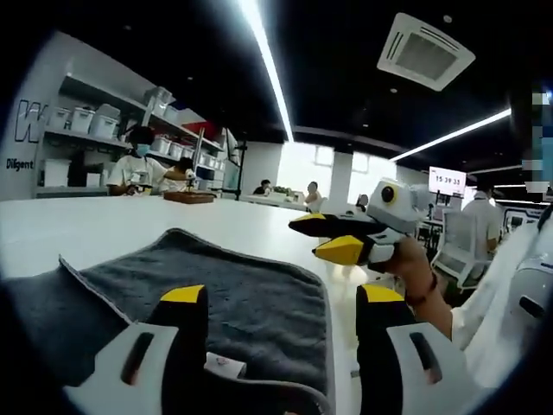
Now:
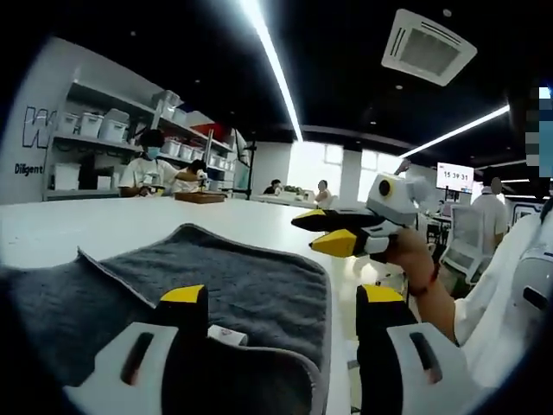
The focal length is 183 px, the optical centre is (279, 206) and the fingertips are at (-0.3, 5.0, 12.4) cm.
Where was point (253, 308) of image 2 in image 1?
[249, 327]
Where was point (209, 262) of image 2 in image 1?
[198, 271]
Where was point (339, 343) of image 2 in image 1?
[341, 357]
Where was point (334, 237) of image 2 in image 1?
[339, 243]
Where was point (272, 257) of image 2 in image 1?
[265, 266]
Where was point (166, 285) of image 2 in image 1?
[152, 301]
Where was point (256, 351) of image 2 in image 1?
[256, 385]
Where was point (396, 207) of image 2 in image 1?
[399, 214]
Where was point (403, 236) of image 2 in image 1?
[406, 244]
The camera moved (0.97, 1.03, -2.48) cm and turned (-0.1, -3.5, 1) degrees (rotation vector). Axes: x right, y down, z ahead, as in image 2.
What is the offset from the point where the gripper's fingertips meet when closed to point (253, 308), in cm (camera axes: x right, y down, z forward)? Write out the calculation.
Match in image 1: (249, 327)
Lens distortion: too large to triangulate
Estimated depth ≈ 18.6 cm
Right of the camera ≈ -2.9 cm
Down from the camera ≈ 11.7 cm
Offset = (right, down, depth) − fingertips = (-2.9, 11.7, 18.6) − (-0.3, 5.0, 12.4) = (-2.6, 6.7, 6.2) cm
Between the fingers? no
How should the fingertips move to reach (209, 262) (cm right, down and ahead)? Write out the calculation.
Match in image 1: (198, 271)
Lens distortion: too large to triangulate
Estimated depth ≈ 28.9 cm
Right of the camera ≈ -12.0 cm
Down from the camera ≈ 9.6 cm
Offset = (right, down, depth) − fingertips = (-12.0, 9.6, 28.9) − (-0.3, 5.0, 12.4) = (-11.7, 4.6, 16.5) cm
Between the fingers? no
